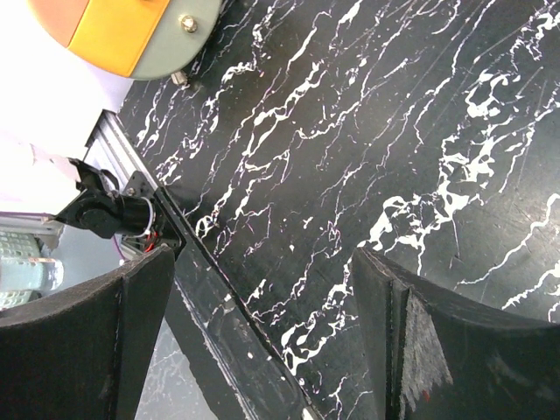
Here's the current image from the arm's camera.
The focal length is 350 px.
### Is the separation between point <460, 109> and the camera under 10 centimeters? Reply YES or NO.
NO

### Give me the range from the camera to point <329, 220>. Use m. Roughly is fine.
about 0.37 meters

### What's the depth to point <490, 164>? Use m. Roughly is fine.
about 0.29 meters

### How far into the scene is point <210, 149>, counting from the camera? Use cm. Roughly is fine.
about 50 centimeters

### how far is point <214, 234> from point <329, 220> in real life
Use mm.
about 175 millimeters

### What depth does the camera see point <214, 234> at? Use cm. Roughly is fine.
about 47 centimeters

